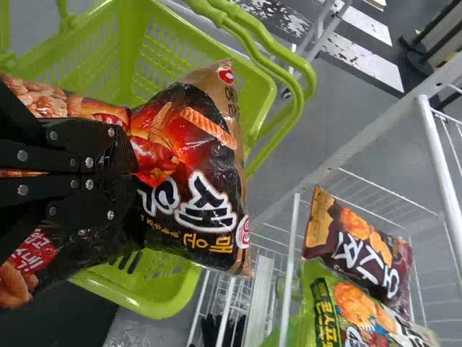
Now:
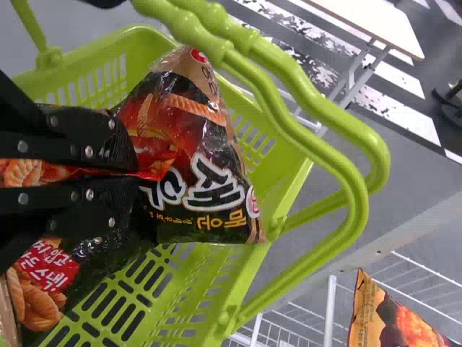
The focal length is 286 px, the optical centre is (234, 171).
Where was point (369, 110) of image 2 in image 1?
[339, 60]
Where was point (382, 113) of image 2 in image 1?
[351, 61]
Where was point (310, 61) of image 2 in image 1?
[282, 9]
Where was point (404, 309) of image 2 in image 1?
[347, 209]
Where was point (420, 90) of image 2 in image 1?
[388, 37]
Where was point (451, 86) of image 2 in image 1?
[418, 32]
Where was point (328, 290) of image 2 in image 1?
[294, 205]
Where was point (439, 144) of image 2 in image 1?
[402, 91]
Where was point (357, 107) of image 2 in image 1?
[328, 56]
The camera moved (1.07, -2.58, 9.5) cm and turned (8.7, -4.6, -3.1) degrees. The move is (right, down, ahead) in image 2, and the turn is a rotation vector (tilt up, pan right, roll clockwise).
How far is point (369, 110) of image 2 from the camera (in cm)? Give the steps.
Match in image 1: (339, 60)
Lens distortion: small
Without the rotation = (339, 60) rotated by (-8.7, 4.6, 3.1) degrees = (365, 111)
Disparity in x = 365 − 369 = -4 px, too small to triangulate
Estimated depth ≈ 224.8 cm
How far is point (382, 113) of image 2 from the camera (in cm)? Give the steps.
Match in image 1: (351, 61)
Lens distortion: small
Without the rotation = (351, 61) rotated by (-8.7, 4.6, 3.1) degrees = (378, 112)
Disparity in x = 378 − 382 = -4 px, too small to triangulate
Estimated depth ≈ 229.4 cm
